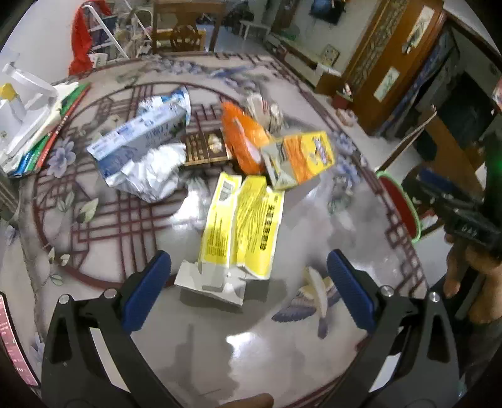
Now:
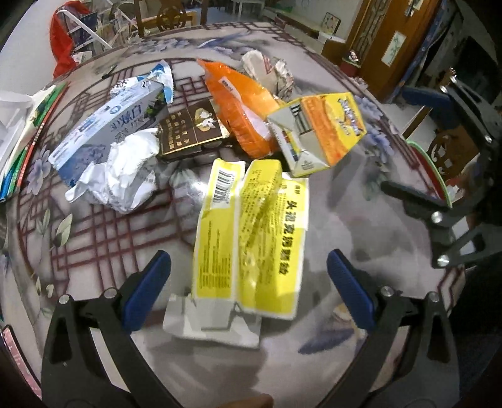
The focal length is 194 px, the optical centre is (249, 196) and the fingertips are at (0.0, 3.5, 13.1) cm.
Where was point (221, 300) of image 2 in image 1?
[219, 265]
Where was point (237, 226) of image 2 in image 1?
[234, 217]
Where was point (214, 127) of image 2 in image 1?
[222, 150]
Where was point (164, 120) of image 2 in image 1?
[184, 139]
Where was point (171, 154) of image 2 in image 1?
[190, 165]
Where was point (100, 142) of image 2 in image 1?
[134, 146]
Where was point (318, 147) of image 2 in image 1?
[291, 171]
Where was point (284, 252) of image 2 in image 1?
[263, 236]
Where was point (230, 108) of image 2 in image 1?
[236, 139]
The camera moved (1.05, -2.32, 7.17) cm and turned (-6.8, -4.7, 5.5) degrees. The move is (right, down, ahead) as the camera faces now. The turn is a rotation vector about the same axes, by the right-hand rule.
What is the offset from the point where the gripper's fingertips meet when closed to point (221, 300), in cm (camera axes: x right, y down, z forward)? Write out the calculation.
Same point in image 1: (219, 265)
Lens distortion: too large to triangulate
Depth ≈ 11.8 cm
Right of the camera ≈ -1.9 cm
Down from the camera ≈ 7.1 cm
From the fingertips = (right, down, depth) − fingertips = (-1.9, 7.1, 11.8) − (0.0, 3.5, 13.1) = (-1.9, 3.6, -1.3) cm
Between the fingers? no
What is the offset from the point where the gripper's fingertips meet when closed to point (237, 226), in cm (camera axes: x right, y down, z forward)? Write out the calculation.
Same point in image 1: (234, 217)
Lens distortion: small
Corrected for the turn = (234, 217) rotated by (6.8, 4.7, -5.5) degrees = (251, 194)
Disparity in y = 194 − 226 = -32 px
Pixels from centre = 194 − 196 = -2 px
Depth = (focal length × move down − pixels from centre × move ahead) ÷ disparity = (194 × (-2.32) − (-2) × 7.17) ÷ (-32) = (-450.08 − (-14.34)) ÷ (-32) = -435.74 ÷ (-32) = 13.6 cm
Right of the camera = (x − centre x) × depth ÷ focal length = (237 − 249) × 13.6 ÷ 194 = -0.8 cm
Down from the camera = (y − centre y) × depth ÷ focal length = (226 − 196) × 13.6 ÷ 194 = 2.1 cm
From the fingertips = (right, down, depth) − fingertips = (-0.8, 2.1, 13.6) − (0.0, 3.5, 13.1) = (-0.8, -1.4, 0.5) cm
Between the fingers? maybe
